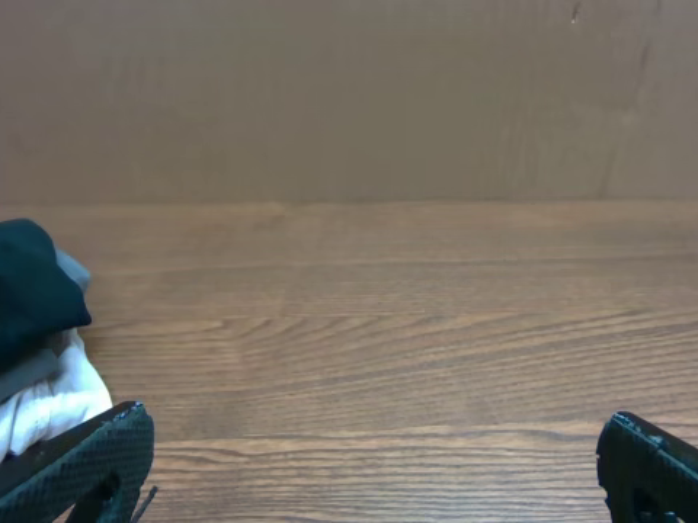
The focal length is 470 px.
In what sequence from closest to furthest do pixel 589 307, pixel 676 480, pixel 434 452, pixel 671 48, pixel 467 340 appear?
pixel 676 480, pixel 434 452, pixel 467 340, pixel 589 307, pixel 671 48

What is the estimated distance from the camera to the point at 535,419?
30.4cm

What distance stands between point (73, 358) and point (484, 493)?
0.893 ft

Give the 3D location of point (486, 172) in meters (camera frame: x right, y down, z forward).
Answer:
(0.178, -0.116, 0.600)

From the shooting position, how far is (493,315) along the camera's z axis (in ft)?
1.319

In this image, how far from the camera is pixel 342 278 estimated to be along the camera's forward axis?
0.456 m

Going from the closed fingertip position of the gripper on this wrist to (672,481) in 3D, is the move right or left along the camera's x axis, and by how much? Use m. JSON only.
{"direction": "right", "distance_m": 0.045}

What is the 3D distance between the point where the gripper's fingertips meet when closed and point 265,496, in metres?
0.200

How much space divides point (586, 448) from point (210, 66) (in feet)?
1.667

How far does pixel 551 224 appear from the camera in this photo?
556 mm

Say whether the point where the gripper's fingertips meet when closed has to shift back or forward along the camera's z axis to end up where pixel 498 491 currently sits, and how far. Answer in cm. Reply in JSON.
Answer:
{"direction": "forward", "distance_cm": 16.6}

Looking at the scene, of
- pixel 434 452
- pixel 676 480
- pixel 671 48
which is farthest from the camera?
pixel 671 48

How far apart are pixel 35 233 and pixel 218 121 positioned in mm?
289

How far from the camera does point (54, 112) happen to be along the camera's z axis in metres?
0.550

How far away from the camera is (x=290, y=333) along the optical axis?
0.387 m

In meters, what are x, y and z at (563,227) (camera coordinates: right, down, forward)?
(0.258, -0.041, 0.552)

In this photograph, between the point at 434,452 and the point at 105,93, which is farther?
the point at 105,93

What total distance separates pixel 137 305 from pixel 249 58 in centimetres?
28.9

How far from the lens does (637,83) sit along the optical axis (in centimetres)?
54.6

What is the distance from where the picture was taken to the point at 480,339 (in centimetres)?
37.5

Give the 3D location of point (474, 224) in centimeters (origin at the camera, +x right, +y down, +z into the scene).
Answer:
(15.1, -4.4, 55.7)

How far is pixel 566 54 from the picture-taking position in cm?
52.7

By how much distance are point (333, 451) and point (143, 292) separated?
0.249 meters

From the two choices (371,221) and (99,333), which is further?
(371,221)

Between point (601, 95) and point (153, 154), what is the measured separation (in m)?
0.545

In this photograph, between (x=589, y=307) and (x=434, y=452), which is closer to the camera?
(x=434, y=452)

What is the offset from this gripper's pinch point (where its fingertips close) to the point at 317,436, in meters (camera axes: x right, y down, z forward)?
(-0.025, 0.076, 0.202)
